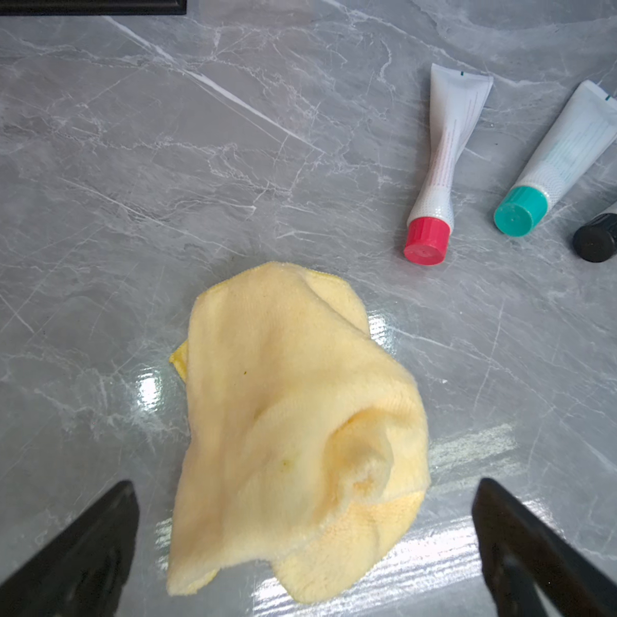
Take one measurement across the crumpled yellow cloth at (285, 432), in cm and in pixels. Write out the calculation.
True span ≈ 13.3 cm
Endpoints: (190, 431), (427, 435)
Span in pixels = √((427 - 190)² + (435 - 431)²) = 237 px
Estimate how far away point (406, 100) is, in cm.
28.8
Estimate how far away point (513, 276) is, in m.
0.253
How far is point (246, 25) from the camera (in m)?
0.302
